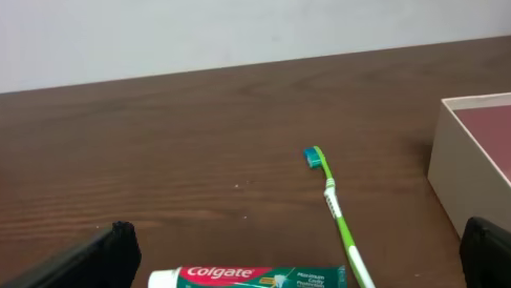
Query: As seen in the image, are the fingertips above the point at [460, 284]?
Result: Yes
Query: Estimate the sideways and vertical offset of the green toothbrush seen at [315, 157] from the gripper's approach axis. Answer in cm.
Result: Right 2.6 cm, down 13.3 cm
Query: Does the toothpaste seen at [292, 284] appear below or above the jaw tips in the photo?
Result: Below
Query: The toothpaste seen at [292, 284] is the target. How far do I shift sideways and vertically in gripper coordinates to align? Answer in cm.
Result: Right 0.1 cm, down 14.3 cm
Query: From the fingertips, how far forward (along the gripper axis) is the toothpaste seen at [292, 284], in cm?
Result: 9.5 cm
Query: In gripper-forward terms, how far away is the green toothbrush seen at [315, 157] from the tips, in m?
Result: 0.247 m
